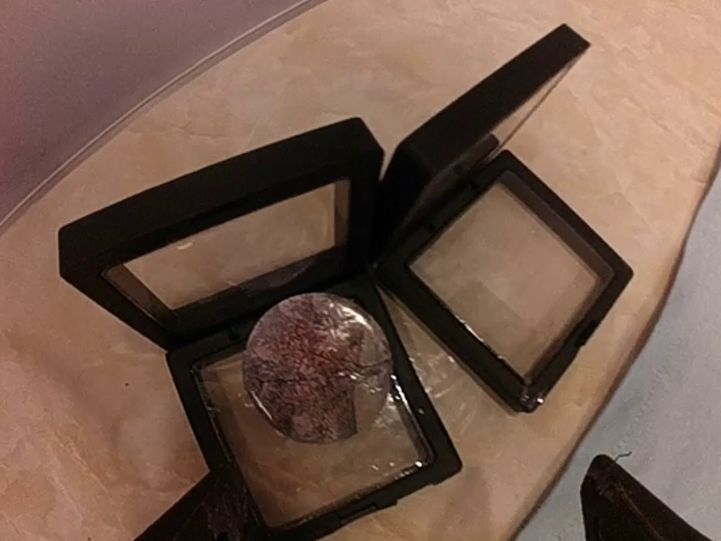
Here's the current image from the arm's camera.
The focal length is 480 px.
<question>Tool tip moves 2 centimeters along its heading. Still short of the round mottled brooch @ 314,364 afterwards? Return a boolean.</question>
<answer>true</answer>
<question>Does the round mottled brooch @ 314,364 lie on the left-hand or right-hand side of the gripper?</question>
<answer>left</answer>
